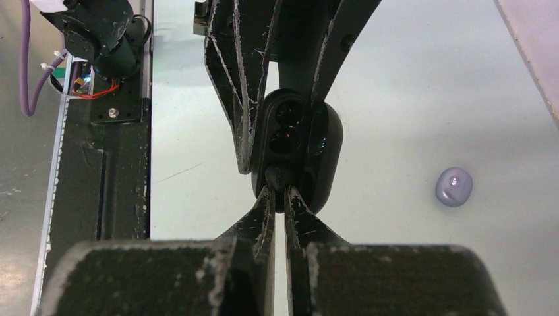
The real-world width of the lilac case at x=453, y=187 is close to 5 cm.
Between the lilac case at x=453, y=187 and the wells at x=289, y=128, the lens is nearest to the wells.
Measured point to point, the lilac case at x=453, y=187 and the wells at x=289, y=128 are 38 cm apart.
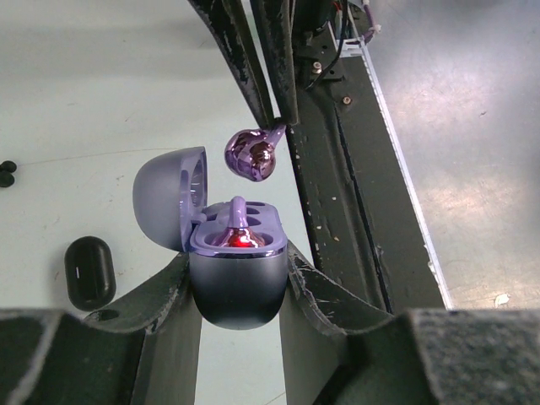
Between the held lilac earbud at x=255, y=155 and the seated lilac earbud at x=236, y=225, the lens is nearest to the seated lilac earbud.
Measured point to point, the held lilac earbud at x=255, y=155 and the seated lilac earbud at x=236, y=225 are 3 cm apart.
